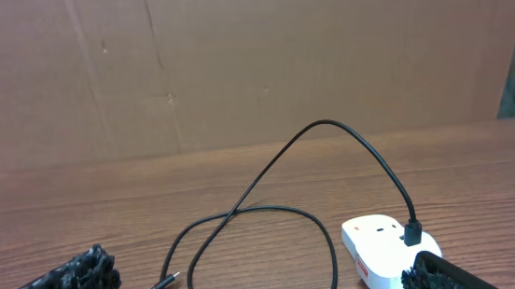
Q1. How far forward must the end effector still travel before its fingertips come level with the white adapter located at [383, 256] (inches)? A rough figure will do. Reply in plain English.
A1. The approach-axis offset between the TCP and the white adapter located at [383, 256] is 5 inches.

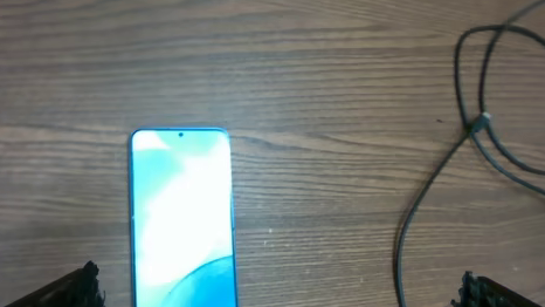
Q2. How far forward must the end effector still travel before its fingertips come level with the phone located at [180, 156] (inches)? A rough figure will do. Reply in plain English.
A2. The approach-axis offset between the TCP and the phone located at [180, 156] is 8 inches.

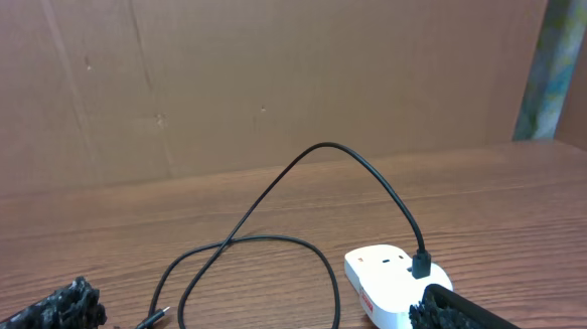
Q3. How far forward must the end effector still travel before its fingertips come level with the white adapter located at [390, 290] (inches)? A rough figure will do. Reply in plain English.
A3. The approach-axis offset between the TCP and the white adapter located at [390, 290] is 5 inches.

